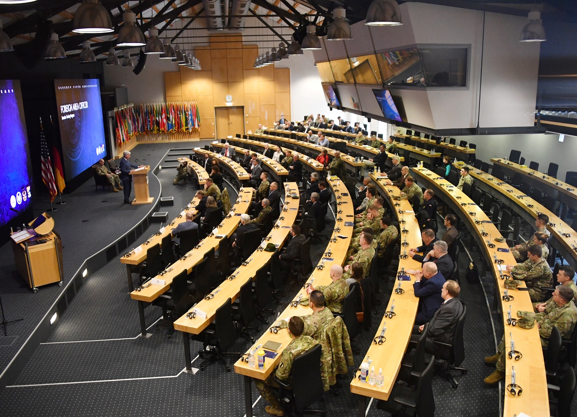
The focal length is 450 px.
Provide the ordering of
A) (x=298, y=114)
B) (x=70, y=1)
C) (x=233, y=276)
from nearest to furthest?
(x=233, y=276), (x=70, y=1), (x=298, y=114)

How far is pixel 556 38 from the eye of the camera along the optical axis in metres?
9.27

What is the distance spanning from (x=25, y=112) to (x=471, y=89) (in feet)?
38.2

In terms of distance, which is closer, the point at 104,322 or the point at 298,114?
the point at 104,322

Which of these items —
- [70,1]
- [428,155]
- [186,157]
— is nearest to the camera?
[70,1]

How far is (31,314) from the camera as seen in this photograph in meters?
7.06

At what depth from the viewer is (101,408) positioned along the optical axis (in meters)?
5.43

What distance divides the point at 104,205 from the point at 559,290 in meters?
11.5

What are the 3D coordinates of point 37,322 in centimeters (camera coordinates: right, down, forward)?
(-381, 173, 684)

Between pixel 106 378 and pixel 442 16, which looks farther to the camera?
pixel 442 16

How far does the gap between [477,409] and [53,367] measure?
5543mm

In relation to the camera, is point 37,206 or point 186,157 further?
point 186,157

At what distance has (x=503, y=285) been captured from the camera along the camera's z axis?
20.4 ft

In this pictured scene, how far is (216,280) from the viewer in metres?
7.78

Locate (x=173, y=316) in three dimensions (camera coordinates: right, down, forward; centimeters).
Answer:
(-186, 174, 730)

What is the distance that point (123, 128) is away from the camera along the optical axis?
21578 millimetres

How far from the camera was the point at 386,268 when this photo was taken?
8.55 m

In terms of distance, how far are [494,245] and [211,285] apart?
4.85 meters

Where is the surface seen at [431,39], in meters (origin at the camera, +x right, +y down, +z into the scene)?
(2.76, -3.26, 8.73)

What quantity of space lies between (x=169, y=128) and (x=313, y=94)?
8.72m

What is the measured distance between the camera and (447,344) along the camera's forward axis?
17.6 ft

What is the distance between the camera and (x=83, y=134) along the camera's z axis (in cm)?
1491

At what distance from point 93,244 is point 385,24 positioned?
298 inches
